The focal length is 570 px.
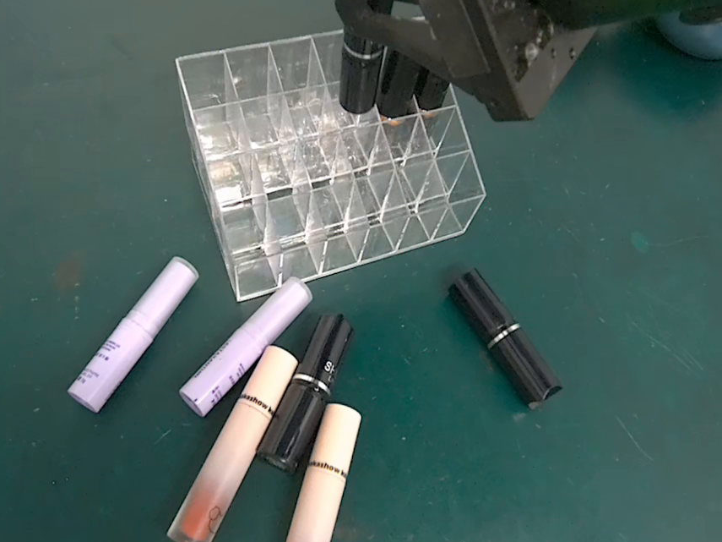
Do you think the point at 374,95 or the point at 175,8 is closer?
the point at 374,95

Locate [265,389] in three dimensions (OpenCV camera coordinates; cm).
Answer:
(-4.6, 5.3, 26.9)

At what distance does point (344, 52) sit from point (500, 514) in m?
0.21

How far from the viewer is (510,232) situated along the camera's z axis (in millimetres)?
355

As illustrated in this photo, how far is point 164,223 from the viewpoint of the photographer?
0.32 meters

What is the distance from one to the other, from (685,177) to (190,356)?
0.35 meters

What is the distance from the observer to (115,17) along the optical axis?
1.252 feet

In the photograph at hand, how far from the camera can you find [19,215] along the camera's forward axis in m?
0.30

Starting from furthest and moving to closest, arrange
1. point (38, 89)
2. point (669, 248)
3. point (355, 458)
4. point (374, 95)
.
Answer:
point (669, 248) > point (38, 89) > point (355, 458) > point (374, 95)

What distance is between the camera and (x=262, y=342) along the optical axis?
0.931ft

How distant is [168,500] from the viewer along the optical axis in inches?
9.95

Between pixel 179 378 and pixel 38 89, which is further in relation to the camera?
pixel 38 89

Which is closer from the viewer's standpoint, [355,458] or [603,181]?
[355,458]

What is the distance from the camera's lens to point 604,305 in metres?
0.34

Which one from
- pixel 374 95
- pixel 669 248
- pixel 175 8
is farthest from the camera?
pixel 175 8

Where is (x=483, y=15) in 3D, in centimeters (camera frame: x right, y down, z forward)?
(3.4, -6.7, 16.1)

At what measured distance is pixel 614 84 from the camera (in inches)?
17.14

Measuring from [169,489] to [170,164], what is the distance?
6.83 inches

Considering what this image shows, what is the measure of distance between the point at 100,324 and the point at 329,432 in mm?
127

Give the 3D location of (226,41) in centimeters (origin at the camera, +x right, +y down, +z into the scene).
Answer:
(-9.2, -14.7, 38.9)

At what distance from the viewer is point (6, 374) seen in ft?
0.87

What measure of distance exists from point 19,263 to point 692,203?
0.42m
